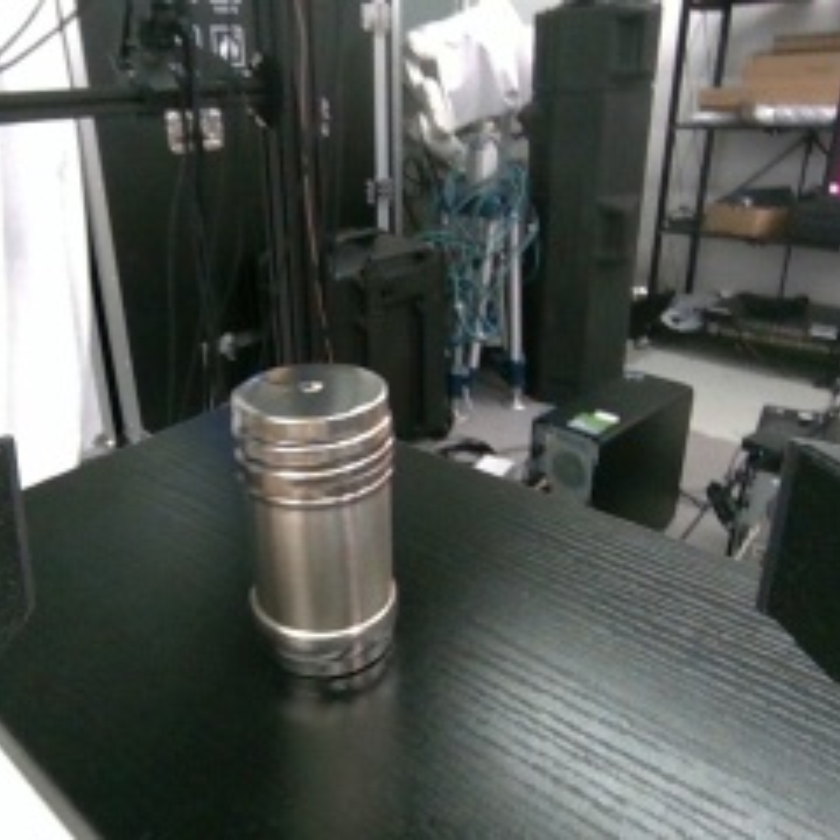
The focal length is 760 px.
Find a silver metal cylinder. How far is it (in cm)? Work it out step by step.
Position in the image: (313, 519)
Edge pixels: (311, 365), (318, 676)
Size in the image = √((318 − 311)² + (676 − 365)²) = 311 px
Real size ≈ 8.6 cm
Depth = focal length × real size ÷ size in the image = 760 × 8.6 ÷ 311 = 21.0 cm
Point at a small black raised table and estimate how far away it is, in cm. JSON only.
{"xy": [561, 698], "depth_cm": 20.1}
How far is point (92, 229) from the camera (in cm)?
182.7
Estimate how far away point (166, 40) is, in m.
1.128
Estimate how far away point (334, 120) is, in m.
2.251
